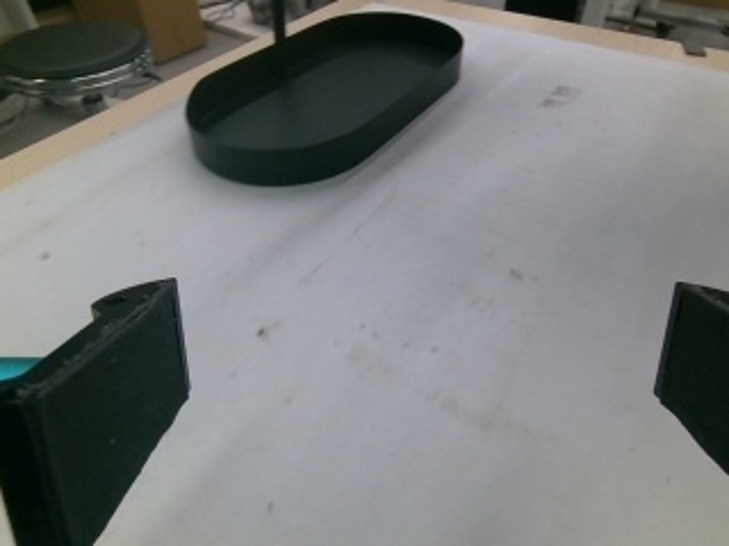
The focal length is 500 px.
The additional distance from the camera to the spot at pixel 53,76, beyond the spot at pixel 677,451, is 77.4 centimetres.
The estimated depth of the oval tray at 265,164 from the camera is 33.6 centimetres.
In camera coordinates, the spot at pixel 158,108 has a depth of 43.6 centimetres.
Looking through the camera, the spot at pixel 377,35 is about 53.1 centimetres away.
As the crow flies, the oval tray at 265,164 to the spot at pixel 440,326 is 16.6 centimetres.
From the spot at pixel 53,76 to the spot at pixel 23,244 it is 86.7 centimetres.
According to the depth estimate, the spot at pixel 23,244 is 31.1 centimetres from the camera.
